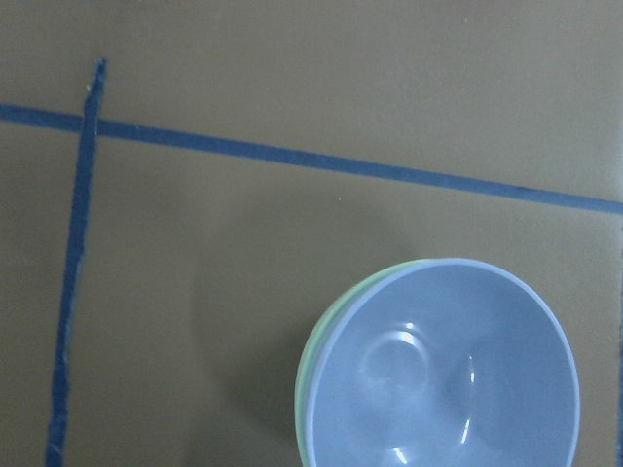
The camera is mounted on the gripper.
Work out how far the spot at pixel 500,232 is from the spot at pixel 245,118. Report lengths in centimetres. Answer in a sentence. The spot at pixel 500,232 and the spot at pixel 245,118 are 20.6 centimetres apart.
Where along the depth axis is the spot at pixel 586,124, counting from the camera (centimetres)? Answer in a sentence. The depth of the spot at pixel 586,124 is 36.9 centimetres.
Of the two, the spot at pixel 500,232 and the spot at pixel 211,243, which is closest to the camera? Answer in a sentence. Of the spot at pixel 500,232 and the spot at pixel 211,243, the one in front from the camera's view is the spot at pixel 211,243.
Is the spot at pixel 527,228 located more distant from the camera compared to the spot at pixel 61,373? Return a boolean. true
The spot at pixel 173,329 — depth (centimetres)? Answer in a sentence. The spot at pixel 173,329 lies at roughly 28.6 centimetres from the camera.
